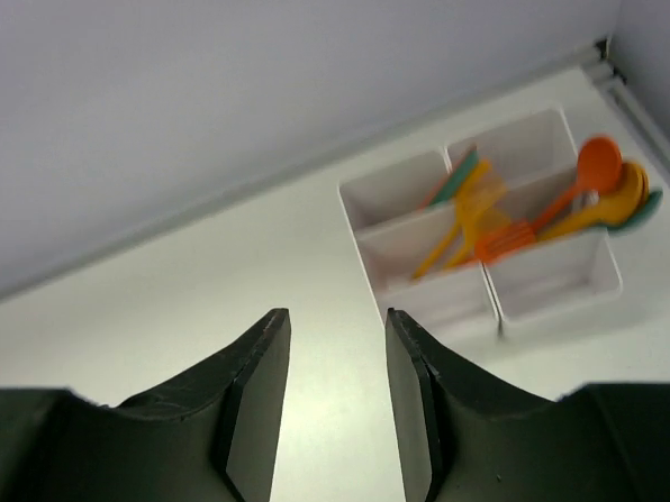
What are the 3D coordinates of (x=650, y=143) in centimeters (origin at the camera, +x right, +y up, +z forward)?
(33.8, 11.6, 47.0)

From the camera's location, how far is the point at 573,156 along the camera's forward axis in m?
0.354

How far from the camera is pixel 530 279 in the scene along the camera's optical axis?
404 millimetres

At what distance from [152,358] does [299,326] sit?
0.650ft

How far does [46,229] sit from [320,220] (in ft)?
1.298

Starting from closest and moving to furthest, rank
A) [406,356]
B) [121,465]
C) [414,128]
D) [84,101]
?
[121,465] → [406,356] → [84,101] → [414,128]

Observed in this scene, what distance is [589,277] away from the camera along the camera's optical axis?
1.313ft

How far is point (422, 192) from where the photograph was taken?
412 mm

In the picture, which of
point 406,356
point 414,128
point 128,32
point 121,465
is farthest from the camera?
point 414,128

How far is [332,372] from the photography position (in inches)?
18.06

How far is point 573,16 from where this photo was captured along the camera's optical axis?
49.8 centimetres

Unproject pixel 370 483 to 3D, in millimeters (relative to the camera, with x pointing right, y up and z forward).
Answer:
(33, -214, 402)

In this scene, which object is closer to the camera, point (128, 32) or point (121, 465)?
point (121, 465)

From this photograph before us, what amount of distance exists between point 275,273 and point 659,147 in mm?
442

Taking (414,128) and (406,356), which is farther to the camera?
(414,128)

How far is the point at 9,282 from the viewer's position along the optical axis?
0.694m

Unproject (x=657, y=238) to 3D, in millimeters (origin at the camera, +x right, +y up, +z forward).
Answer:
(301, 12, 409)

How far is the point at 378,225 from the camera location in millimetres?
446

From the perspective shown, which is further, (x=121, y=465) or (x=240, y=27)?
(x=240, y=27)

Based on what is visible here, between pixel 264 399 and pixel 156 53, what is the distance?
0.436 m

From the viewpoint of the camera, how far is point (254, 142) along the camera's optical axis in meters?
0.562

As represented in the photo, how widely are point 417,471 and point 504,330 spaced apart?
0.332 meters

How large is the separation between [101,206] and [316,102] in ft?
1.070
